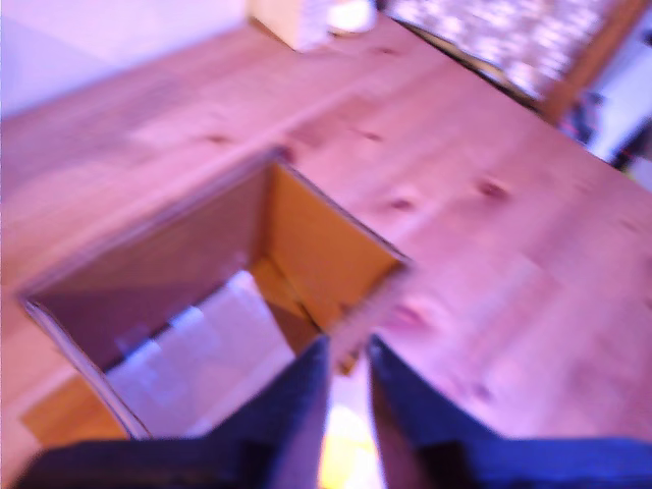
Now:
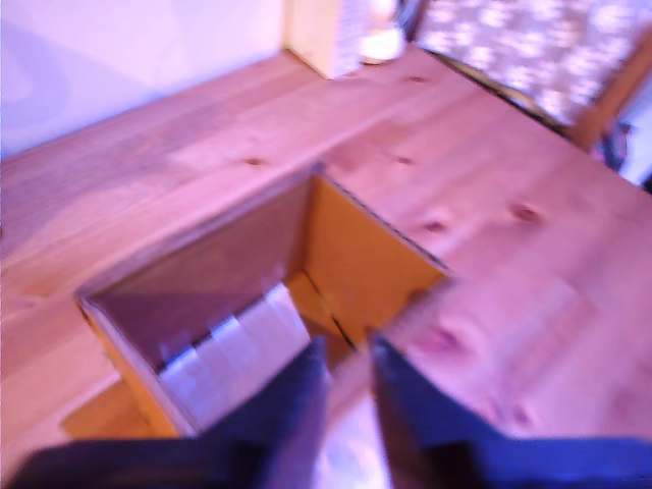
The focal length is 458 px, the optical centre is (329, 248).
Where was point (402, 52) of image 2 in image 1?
[372, 22]
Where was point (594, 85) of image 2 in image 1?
[563, 58]
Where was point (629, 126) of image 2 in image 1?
[599, 97]
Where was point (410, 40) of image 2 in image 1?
[380, 9]
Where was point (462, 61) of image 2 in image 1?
[432, 32]
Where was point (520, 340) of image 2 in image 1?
[483, 317]
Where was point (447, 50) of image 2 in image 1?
[418, 20]
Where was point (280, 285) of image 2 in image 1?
[242, 272]
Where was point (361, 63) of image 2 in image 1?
[328, 34]
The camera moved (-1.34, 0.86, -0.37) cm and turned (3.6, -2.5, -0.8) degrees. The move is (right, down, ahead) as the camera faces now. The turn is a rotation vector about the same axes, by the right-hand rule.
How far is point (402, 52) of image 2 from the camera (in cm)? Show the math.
In image 1: (372, 22)
Lens distortion: small
Without the rotation = (372, 22) rotated by (-3.6, 2.5, 0.8) degrees = (394, 56)
Parallax in x = 394 - 402 = -8 px, too small to triangulate
Depth: about 66.6 cm
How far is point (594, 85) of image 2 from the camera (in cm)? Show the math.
In image 1: (563, 58)
Lens distortion: small
Without the rotation = (563, 58) rotated by (-3.6, 2.5, 0.8) degrees = (585, 90)
Parallax in x = 585 - 594 = -9 px, too small to triangulate
Depth: about 56.7 cm
